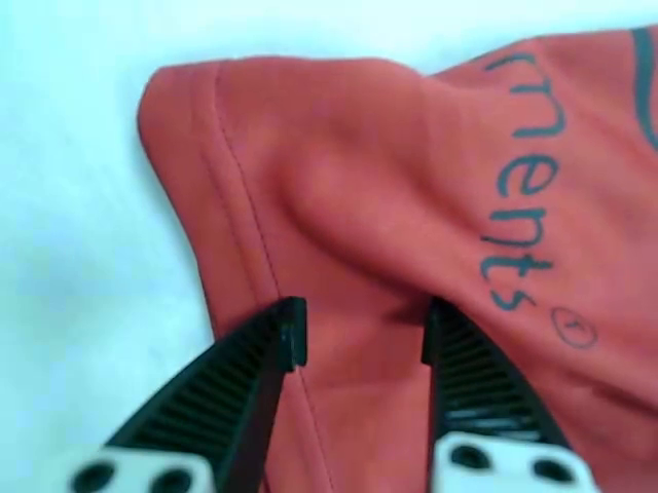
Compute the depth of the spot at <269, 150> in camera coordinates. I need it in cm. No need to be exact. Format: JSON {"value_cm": 12}
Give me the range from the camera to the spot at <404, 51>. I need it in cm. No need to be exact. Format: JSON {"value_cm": 12}
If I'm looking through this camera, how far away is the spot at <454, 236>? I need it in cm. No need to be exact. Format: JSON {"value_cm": 12}
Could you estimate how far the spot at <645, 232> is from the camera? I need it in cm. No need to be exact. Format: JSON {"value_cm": 13}
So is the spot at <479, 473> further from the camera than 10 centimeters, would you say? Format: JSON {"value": false}
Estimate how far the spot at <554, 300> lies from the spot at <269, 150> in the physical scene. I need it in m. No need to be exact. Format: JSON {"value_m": 0.09}
